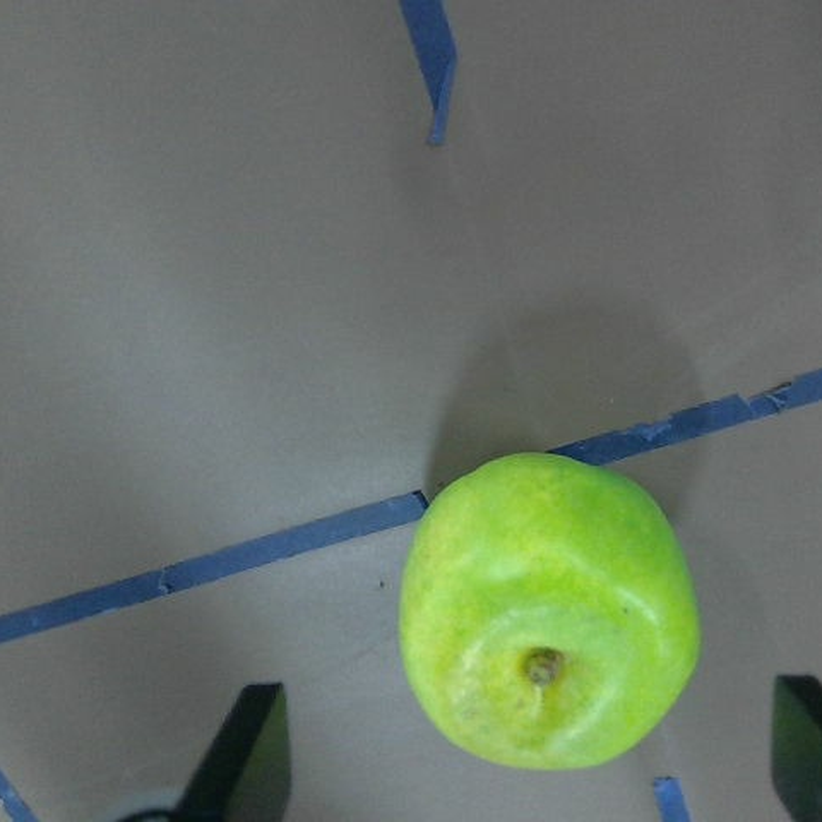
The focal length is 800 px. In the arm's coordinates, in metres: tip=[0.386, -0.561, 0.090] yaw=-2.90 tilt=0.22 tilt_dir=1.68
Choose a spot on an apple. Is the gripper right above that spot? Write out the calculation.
Apple: pixel (548, 615)
Spot straight below the gripper: (519, 622)
Offset right in the image ≈ 0.007 m
Offset up in the image ≈ 0.001 m
Image right, in the arm's axes = (cos(yaw), sin(yaw)) = (cos(-2.90), sin(-2.90)) = (-0.971, -0.239)
Image up, in the arm's axes = (-sin(yaw), cos(yaw)) = (0.239, -0.971)
Move = offset right × image right + offset up × image up = 0.007 × (-0.971, -0.239) + 0.001 × (0.239, -0.971) = (-0.007, -0.003) m
Goal = tip + move = (0.386, -0.561) + (-0.007, -0.003) = (0.379, -0.564) m
Length of the move = √((-0.007)² + (-0.003)²) = 0.008 m
Lined up (within 0.02 m)? 0.008 < 0.02, so yes
